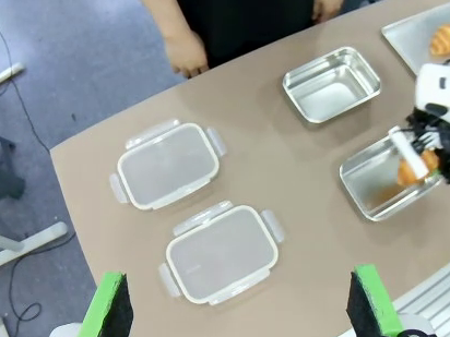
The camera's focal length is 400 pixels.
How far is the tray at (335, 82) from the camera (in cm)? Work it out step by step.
Real size ≈ 18.2 cm
Opposite edges: (293, 103), (370, 65)
Size in the image = √((370 − 293)² + (103 − 65)²) = 86 px
Depth = focal length × real size / size in the image = 400 × 18.2 / 86 = 84.7 cm
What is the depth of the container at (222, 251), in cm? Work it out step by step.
Real size ≈ 23.8 cm
Opposite edges: (164, 284), (277, 221)
Size in the image = √((277 − 164)² + (284 − 221)²) = 129 px
Depth = focal length × real size / size in the image = 400 × 23.8 / 129 = 73.8 cm
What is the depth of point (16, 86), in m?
1.90
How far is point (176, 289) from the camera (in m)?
0.69
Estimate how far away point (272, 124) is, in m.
0.80
